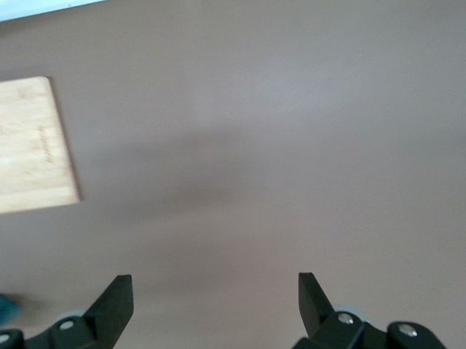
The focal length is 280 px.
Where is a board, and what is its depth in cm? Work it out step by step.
Location: (36, 172)
Endpoints: (22, 79), (39, 207)
Apparent size = √((39 − 22)² + (207 − 79)²) = 129 px
Physical size ≈ 24.2 cm
Depth = focal length × physical size / apparent size = 280 × 24.2 / 129 = 52.5 cm
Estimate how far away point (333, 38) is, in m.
0.484
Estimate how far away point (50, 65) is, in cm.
50.9
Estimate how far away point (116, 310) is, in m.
0.128
